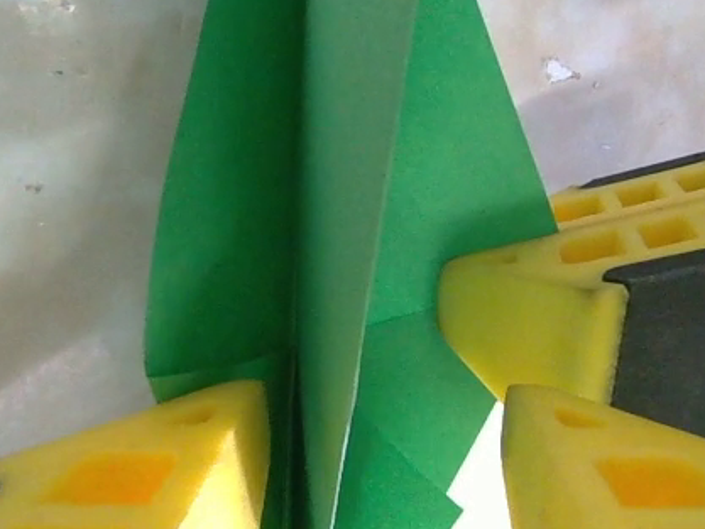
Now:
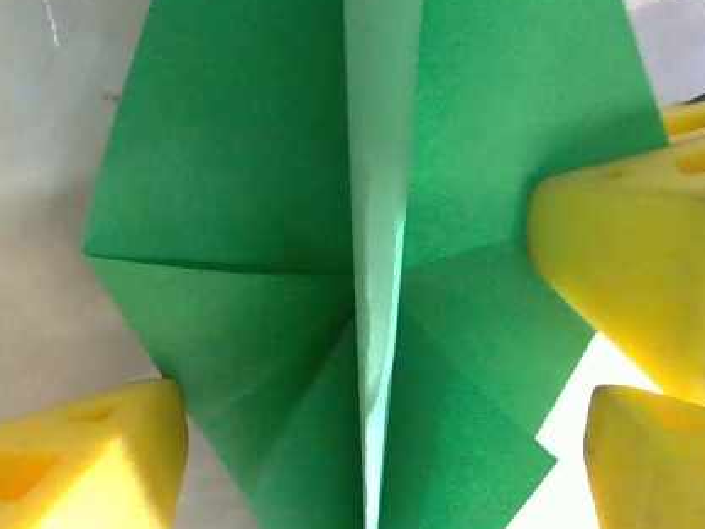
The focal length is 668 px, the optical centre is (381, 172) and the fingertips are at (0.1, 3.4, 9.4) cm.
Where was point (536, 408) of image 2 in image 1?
[446, 465]
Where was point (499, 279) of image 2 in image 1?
[414, 347]
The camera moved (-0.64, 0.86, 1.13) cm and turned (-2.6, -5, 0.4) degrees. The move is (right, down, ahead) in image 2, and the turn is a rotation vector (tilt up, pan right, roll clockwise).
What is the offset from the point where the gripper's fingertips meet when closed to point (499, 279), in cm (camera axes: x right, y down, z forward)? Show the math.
Match in image 1: (414, 347)
Lens distortion: small
Without the rotation = (414, 347) rotated by (2.6, 5, -0.4) degrees = (473, 316)
Disparity in y = 316 - 279 = 37 px
Pixels from centre = 316 - 172 = 144 px
Depth = (focal length · move down - pixels from centre · move ahead) / disparity = (668 · 0.86 - 144 · 1.13) / 37 = (574.48 - 162.72) / 37 = 411.76 / 37 = 11.1 cm
Right of the camera = (x - centre x) · depth / focal length = (499 - 381) · 11.1 / 668 = 2.0 cm
Down from the camera = (y - centre y) · depth / focal length = (279 - 172) · 11.1 / 668 = 1.8 cm
Offset = (right, down, depth) - fingertips = (2.0, 1.8, 11.1) - (0.1, 3.4, 9.4) = (1.9, -1.6, 1.7) cm
Between the fingers? no
